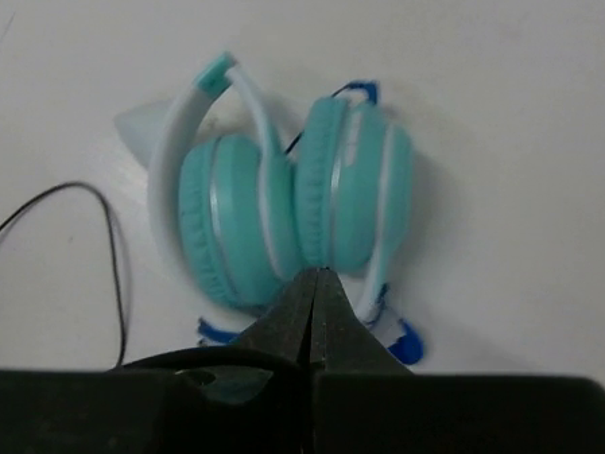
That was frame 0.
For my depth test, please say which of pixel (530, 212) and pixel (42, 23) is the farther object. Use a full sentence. Between pixel (530, 212) and pixel (42, 23), the more distant from the lens is pixel (42, 23).
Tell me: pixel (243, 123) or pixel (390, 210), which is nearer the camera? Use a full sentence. Comparing how far pixel (243, 123) and pixel (390, 210) are from the camera, the nearer is pixel (390, 210).
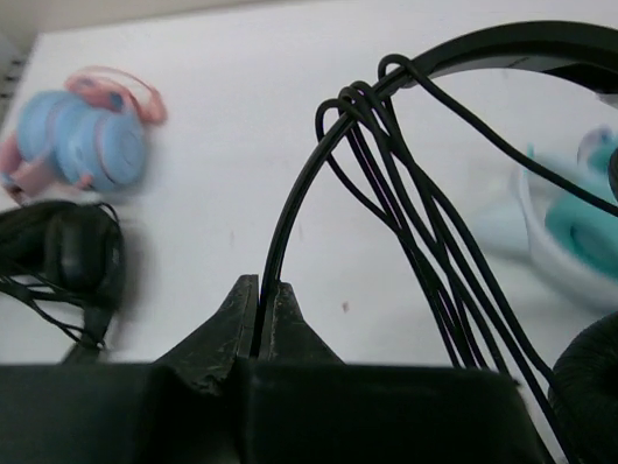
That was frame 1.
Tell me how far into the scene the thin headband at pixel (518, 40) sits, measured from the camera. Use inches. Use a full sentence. Measured from the camera, the thin headband at pixel (518, 40) is 5.0 inches away.
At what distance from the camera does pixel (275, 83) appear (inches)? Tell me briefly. Pixel (275, 83) has a depth from the camera of 19.9 inches.
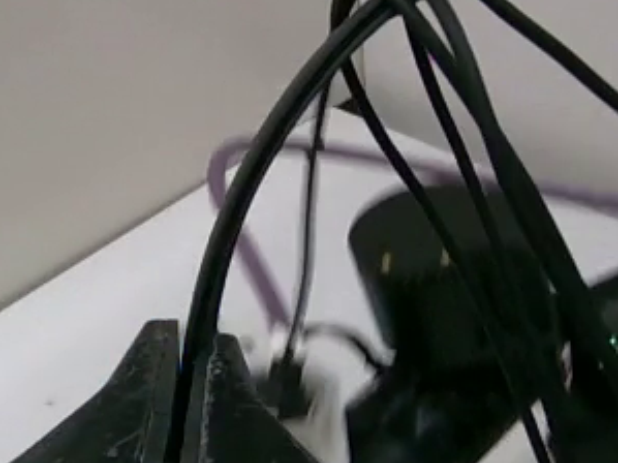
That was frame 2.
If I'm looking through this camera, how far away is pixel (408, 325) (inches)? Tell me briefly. Pixel (408, 325) sits 12.2 inches from the camera.
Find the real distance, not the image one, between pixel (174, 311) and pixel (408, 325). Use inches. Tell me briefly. Straight-line distance, pixel (174, 311) to pixel (408, 325): 19.7 inches.
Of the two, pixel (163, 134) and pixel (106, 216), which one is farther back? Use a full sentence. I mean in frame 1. Of the two, pixel (163, 134) and pixel (106, 216), the farther is pixel (163, 134).
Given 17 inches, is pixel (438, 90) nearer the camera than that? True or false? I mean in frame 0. True.
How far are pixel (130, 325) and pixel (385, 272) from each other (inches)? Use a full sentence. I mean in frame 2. Taking depth into account, pixel (130, 325) and pixel (385, 272) are 20.2 inches apart.
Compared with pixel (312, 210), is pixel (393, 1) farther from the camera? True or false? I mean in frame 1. True.
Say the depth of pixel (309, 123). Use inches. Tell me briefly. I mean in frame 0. Pixel (309, 123) sits 10.0 inches from the camera.
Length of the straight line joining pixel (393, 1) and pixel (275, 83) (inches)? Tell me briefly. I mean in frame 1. Between pixel (393, 1) and pixel (275, 83), the distance is 6.8 inches.
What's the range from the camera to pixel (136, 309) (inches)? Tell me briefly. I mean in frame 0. The scene depth at pixel (136, 309) is 13.0 inches.
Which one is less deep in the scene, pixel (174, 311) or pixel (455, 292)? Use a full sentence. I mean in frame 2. Checking pixel (174, 311) against pixel (455, 292), the one with less depth is pixel (455, 292).
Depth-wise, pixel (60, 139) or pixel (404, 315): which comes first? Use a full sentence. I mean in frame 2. Pixel (60, 139) and pixel (404, 315) differ in depth, and the closer of them is pixel (404, 315).
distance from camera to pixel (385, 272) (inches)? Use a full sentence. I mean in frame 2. The distance between the camera and pixel (385, 272) comes out to 11.8 inches.
